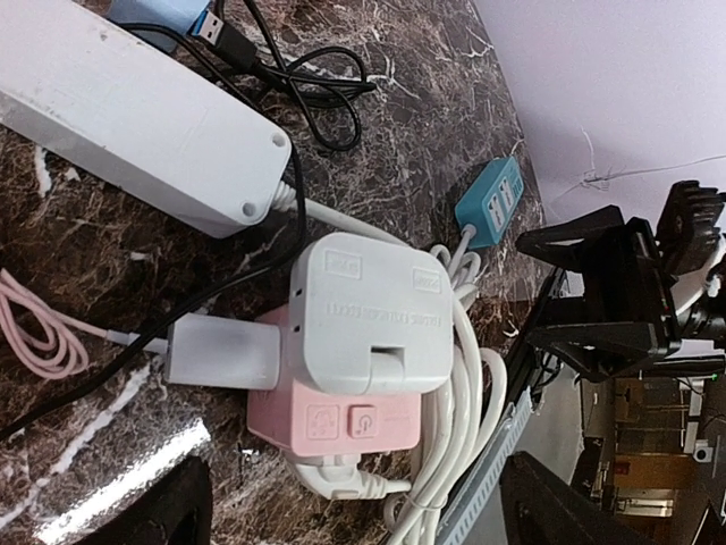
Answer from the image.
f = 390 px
The pink socket block @ column 303, row 420 is positioned to the gripper's left.
The lateral shift required before the jaws line up with the teal adapter @ column 488, row 204 is 12.8 cm to the right.
